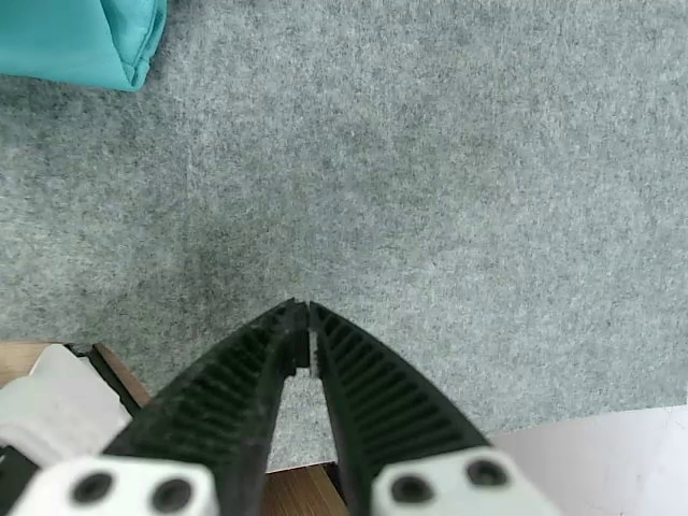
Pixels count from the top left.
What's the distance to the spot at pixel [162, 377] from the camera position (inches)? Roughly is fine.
10
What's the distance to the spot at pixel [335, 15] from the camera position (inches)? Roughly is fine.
10
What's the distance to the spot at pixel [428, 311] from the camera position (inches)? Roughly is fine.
12
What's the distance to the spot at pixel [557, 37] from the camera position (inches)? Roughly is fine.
12
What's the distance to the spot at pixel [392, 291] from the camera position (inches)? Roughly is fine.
12
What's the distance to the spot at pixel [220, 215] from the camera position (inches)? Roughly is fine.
10
